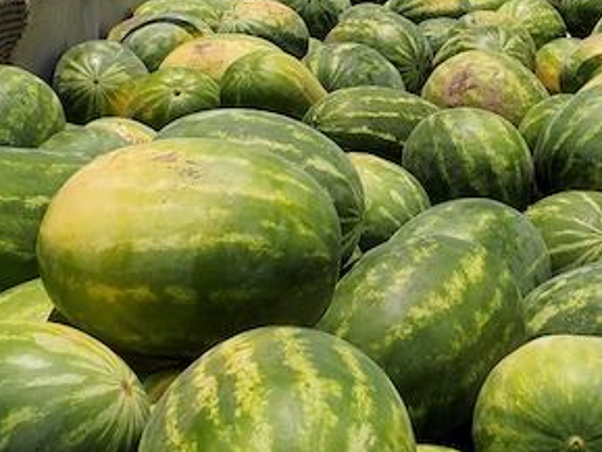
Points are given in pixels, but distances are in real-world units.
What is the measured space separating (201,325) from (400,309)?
41 cm

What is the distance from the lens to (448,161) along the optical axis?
3464 mm

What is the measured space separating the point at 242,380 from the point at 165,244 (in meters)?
0.39

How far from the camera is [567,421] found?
7.20 feet

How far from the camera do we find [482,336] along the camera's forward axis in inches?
93.2

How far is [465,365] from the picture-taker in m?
2.35

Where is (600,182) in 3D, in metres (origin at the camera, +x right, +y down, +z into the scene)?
(0.90, -0.13, 3.50)

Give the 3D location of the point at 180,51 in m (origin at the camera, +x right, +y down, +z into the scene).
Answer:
(-0.46, -0.67, 4.56)

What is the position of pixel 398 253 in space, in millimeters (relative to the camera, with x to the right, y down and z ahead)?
(205, 56, 2462)

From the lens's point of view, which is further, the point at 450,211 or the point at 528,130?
the point at 528,130

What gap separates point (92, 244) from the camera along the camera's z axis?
83.9 inches

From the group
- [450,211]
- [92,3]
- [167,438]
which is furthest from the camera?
[92,3]

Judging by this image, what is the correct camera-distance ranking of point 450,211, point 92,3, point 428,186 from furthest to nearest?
1. point 92,3
2. point 428,186
3. point 450,211

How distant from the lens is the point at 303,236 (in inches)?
86.1

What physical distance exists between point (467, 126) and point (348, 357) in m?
1.77

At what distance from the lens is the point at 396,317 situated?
2301 mm

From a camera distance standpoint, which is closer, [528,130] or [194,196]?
[194,196]

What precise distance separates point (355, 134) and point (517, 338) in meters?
1.39

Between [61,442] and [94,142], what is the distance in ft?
4.69

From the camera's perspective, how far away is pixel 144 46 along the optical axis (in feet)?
15.9

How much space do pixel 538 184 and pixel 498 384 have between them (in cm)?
154

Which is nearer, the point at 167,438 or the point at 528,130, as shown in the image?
the point at 167,438

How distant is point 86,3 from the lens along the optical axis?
5.13 metres
